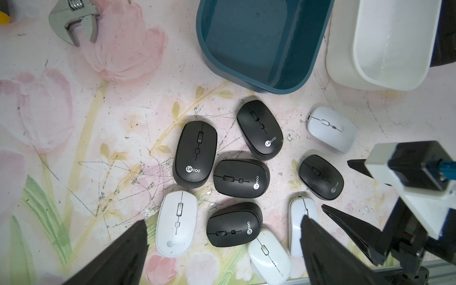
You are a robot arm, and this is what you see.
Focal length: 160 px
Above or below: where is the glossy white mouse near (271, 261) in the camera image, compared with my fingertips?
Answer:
below
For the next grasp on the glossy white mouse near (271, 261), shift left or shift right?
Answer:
right
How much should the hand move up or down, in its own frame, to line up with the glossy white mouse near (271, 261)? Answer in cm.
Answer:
down: 21.4 centimetres
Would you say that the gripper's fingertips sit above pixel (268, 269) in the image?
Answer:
yes
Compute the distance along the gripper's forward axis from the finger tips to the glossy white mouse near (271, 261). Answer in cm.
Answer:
about 9.4 centimetres
